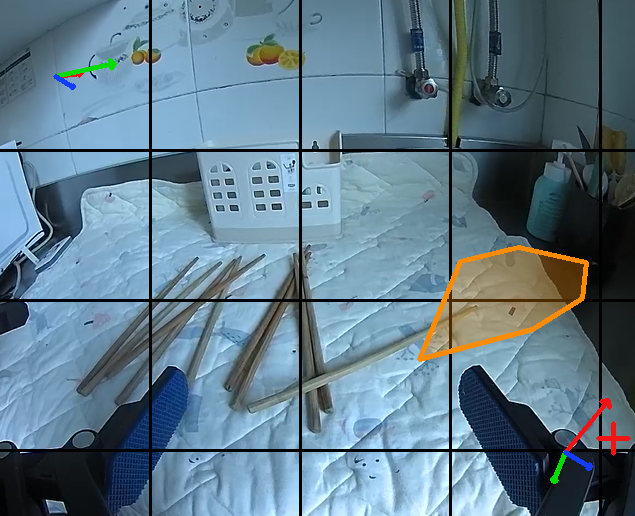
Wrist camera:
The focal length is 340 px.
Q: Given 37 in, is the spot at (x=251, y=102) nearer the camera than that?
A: Yep
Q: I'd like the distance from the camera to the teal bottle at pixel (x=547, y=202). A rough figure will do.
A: 17 in
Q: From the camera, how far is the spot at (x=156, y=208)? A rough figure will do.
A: 23 in
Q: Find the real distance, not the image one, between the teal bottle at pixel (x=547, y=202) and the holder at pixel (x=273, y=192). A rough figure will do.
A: 16 in
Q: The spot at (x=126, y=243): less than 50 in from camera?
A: Yep
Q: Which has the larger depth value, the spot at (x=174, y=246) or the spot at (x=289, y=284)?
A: The spot at (x=174, y=246)
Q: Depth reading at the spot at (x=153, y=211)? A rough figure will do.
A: 23 in
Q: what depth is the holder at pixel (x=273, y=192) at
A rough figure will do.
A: 17 in
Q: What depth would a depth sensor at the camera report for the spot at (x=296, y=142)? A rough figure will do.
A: 16 in
